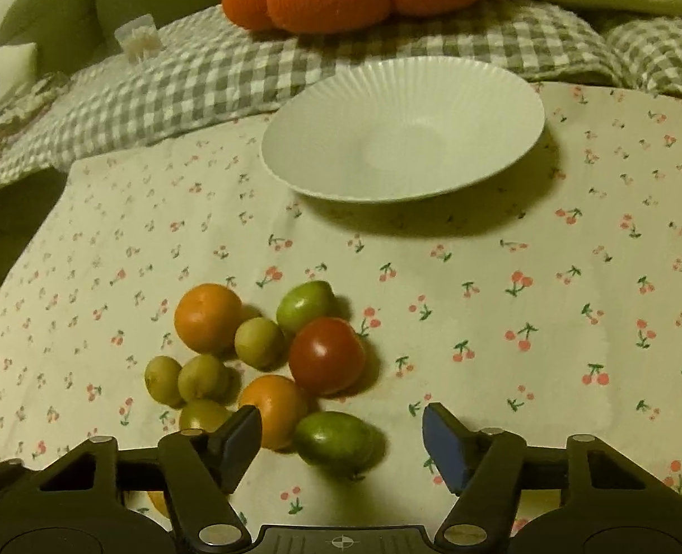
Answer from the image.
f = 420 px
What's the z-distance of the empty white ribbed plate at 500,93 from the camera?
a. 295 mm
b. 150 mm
a
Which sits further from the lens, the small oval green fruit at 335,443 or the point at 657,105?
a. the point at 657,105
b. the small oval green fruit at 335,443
a
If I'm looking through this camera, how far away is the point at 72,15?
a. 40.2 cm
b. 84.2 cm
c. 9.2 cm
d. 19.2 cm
b
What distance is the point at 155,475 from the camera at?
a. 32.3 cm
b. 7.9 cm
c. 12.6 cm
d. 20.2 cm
b
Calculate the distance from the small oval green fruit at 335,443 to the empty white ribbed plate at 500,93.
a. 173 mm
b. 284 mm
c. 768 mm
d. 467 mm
b
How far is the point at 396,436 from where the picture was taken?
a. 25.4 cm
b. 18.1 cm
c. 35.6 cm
b
